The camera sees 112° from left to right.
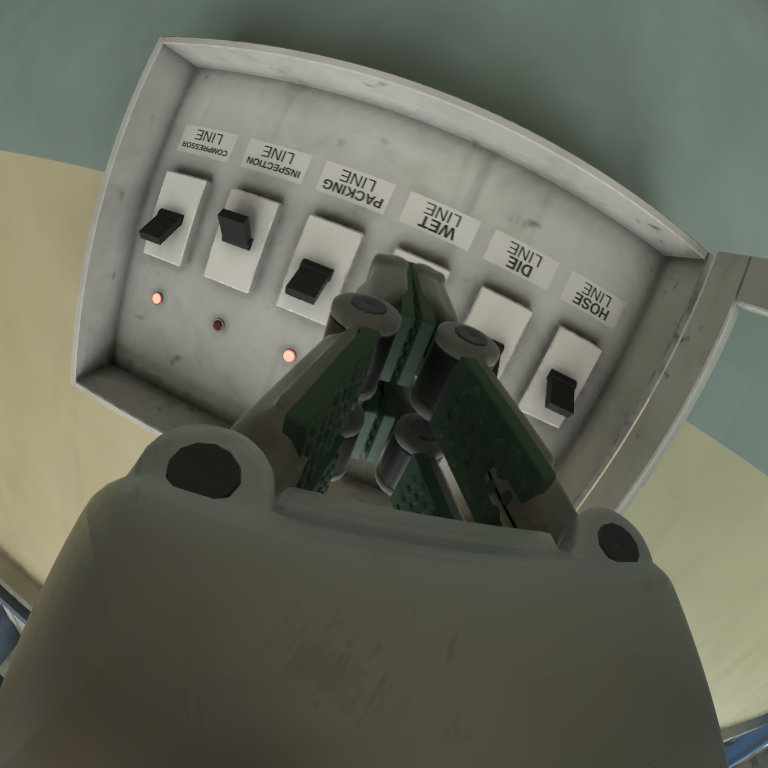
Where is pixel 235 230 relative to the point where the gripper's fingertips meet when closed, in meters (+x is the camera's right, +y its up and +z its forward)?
(-0.174, 0.165, 0.281)

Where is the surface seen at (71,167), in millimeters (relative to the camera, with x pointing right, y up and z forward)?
(-584, 405, 486)

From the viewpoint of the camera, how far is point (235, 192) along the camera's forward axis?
1.377ft

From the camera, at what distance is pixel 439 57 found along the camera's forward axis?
0.408 m

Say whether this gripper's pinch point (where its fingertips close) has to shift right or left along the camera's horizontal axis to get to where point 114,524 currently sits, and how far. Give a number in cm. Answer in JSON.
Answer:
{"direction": "left", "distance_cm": 2.5}

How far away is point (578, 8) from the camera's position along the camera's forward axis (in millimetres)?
346

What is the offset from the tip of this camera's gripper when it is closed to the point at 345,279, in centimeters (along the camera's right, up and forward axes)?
(-4.7, 11.1, 32.4)

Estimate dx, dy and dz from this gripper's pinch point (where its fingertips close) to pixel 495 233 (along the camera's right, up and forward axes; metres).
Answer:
(0.132, 0.166, 0.302)

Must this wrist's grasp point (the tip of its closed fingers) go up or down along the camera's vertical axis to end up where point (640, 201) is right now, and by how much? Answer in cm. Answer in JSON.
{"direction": "up", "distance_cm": 17.9}

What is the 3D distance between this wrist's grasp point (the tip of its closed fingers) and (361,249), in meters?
0.357

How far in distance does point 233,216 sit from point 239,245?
0.045 metres

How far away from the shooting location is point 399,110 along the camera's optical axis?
38.1 cm

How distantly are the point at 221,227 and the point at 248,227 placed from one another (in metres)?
0.035

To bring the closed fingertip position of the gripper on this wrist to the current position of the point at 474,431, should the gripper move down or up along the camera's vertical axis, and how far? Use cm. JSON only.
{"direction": "down", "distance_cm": 2.2}

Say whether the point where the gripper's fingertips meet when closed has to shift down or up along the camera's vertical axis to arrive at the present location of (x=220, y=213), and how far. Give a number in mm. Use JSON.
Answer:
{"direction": "up", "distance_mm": 182}

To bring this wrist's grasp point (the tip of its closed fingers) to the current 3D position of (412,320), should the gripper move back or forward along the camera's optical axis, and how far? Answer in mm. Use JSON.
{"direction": "back", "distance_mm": 38}

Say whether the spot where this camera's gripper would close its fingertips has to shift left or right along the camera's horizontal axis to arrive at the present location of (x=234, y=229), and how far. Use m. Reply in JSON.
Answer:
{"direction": "left", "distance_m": 0.175}

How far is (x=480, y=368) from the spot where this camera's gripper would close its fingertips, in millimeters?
54

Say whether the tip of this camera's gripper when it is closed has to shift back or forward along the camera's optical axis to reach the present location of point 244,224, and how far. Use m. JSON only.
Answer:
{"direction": "forward", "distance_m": 0.269}

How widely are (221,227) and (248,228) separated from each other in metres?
0.035
